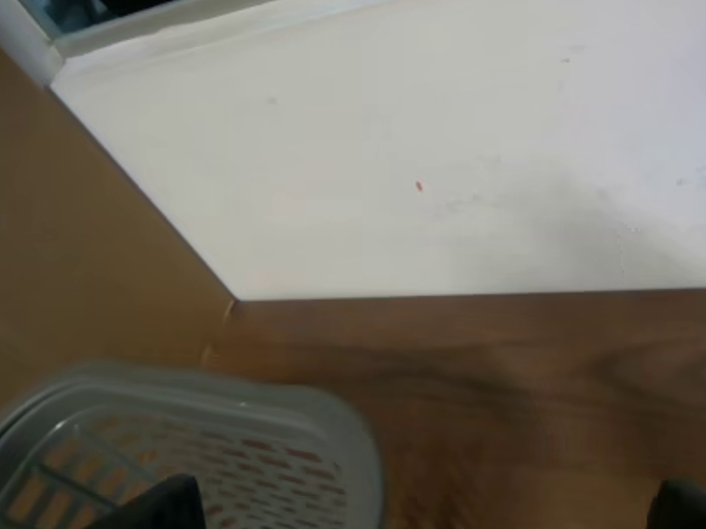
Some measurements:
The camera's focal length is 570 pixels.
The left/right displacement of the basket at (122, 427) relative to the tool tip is 21.1 centimeters left.
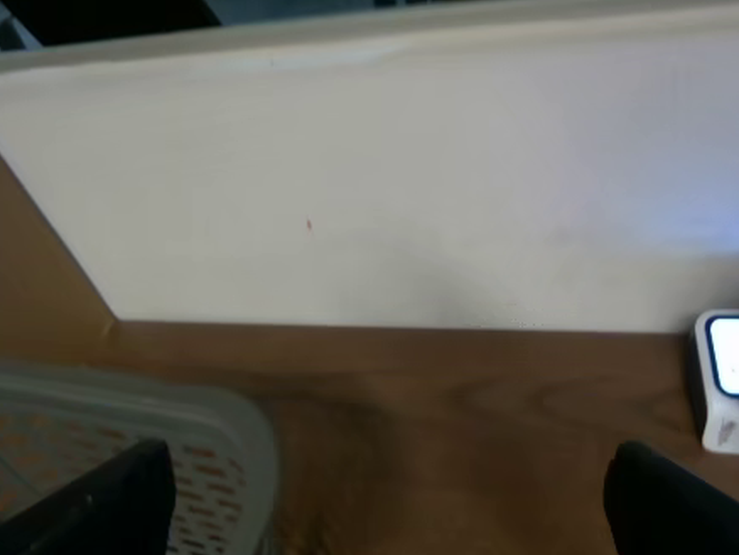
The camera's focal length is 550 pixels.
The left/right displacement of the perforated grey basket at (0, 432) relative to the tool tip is 28.2 centimeters left.
